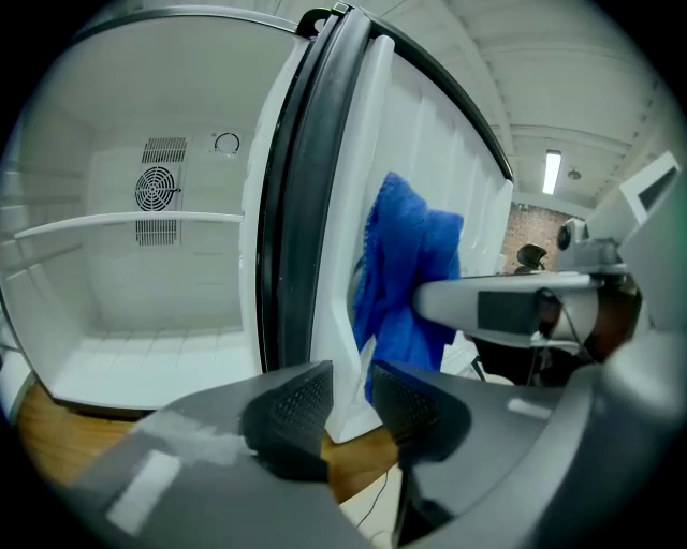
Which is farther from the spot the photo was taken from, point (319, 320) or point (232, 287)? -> point (232, 287)
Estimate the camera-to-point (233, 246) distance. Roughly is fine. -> 27 cm
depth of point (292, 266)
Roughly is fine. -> 10 cm
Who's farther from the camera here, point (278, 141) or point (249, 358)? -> point (249, 358)
